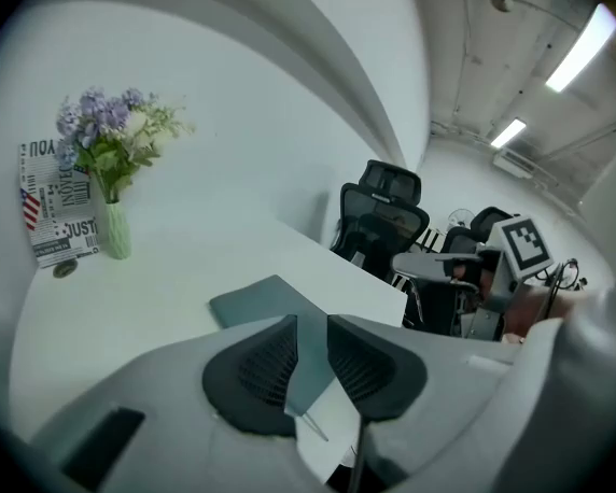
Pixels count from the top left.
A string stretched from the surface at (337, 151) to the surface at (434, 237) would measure 3218 mm.
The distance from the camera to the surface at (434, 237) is 2882 mm.
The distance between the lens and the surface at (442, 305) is 149 mm.
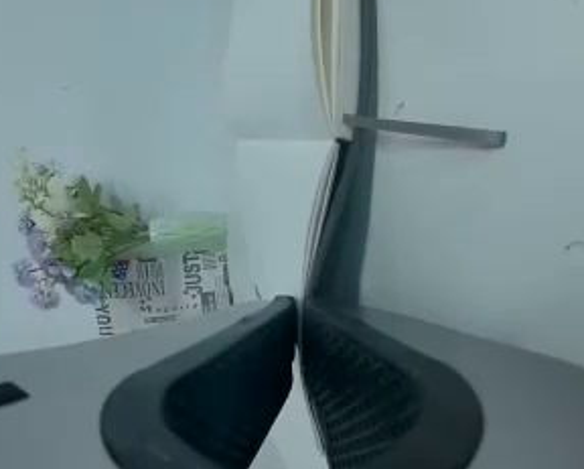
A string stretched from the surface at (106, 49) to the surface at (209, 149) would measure 281 mm.
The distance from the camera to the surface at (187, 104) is 528 mm.
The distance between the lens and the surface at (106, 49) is 451 mm.
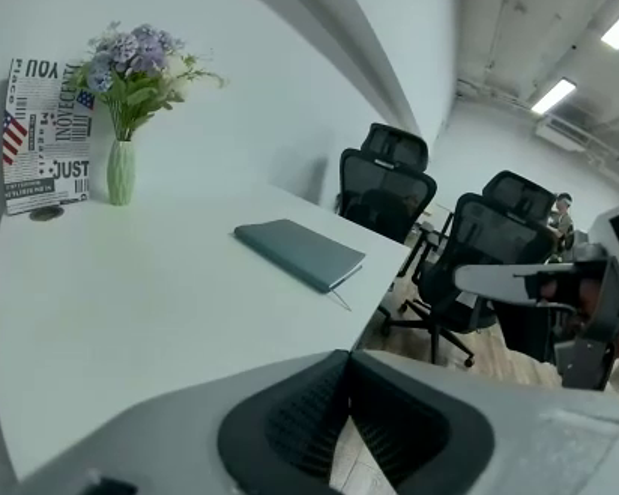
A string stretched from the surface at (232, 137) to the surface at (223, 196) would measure 203 mm.
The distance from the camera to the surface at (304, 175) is 1087 mm.
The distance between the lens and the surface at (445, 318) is 1059 mm.
